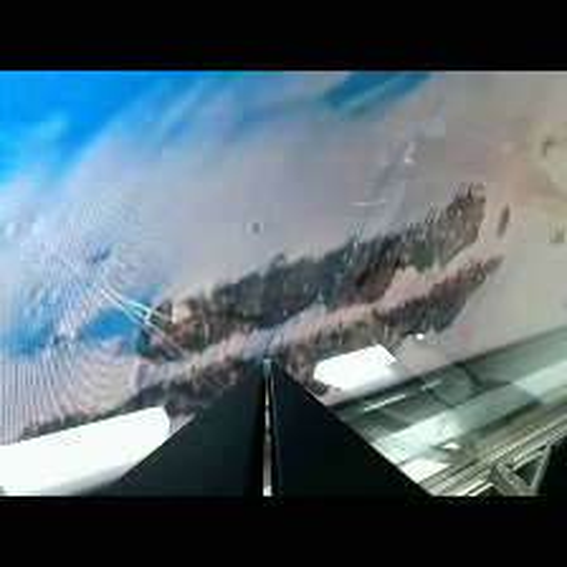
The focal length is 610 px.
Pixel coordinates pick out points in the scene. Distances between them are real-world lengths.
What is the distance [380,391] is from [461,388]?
12.1 cm

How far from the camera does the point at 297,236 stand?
12.73 inches

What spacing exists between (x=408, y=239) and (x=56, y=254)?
0.749ft

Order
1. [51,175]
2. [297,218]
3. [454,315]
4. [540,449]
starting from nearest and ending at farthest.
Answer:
1. [51,175]
2. [297,218]
3. [454,315]
4. [540,449]

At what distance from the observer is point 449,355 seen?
49.2 centimetres

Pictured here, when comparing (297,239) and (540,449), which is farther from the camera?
(540,449)

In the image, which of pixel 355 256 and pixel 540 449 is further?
pixel 540 449

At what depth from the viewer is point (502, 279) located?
49.6cm

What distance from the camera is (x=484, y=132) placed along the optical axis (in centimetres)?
38.9

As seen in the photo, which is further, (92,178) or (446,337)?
(446,337)

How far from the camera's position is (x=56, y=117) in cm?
21.9

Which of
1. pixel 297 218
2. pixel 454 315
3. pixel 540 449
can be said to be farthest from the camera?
pixel 540 449

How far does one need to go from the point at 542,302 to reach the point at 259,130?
1.308 feet

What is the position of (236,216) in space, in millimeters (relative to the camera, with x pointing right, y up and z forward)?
(-13, 37, 291)

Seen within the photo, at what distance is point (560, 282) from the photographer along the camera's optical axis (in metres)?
0.57

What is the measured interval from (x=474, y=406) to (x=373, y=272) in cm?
24.9

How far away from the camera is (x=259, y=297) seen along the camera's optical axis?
12.80 inches

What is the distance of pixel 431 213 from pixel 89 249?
231 millimetres

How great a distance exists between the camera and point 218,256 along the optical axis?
0.969 feet

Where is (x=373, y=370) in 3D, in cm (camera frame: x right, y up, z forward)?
(7.7, -5.5, 42.9)

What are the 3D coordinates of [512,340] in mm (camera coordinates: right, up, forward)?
(228, -43, 558)

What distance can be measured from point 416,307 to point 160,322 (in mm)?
210

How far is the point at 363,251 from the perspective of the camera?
0.36 m
